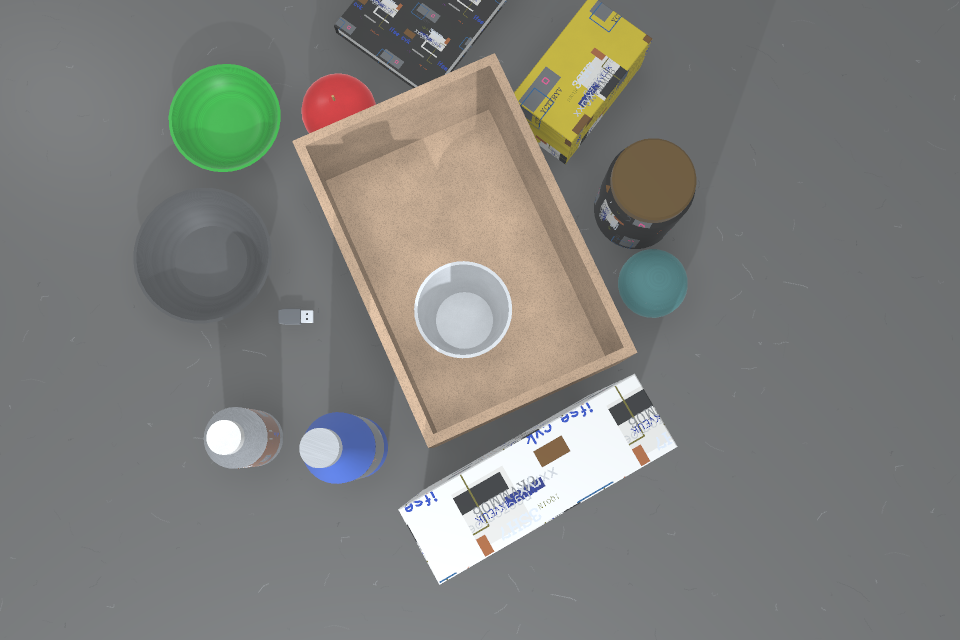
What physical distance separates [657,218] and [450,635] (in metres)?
0.441

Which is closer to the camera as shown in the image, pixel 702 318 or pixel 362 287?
pixel 362 287

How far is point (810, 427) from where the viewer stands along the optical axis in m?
0.964

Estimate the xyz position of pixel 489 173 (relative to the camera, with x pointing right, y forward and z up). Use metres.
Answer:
(0.010, 0.994, 0.149)

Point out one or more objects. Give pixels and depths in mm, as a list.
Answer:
- box (580, 77): 933 mm
- USB stick (295, 316): 968 mm

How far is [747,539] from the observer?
95.0cm

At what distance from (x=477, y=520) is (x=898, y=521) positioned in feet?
1.657

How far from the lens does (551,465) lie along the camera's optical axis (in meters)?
0.668

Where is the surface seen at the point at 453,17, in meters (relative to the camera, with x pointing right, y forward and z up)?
(-0.027, 0.999, 0.309)

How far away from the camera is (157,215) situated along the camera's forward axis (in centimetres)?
96.0

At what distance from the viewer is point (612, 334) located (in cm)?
88.0

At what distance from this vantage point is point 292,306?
980mm

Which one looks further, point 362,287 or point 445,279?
point 445,279

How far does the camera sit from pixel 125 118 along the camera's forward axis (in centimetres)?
100.4

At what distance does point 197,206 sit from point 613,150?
16.66 inches

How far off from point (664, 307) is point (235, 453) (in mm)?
416

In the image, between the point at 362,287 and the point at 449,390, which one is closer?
the point at 362,287

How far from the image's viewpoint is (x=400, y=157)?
996 mm
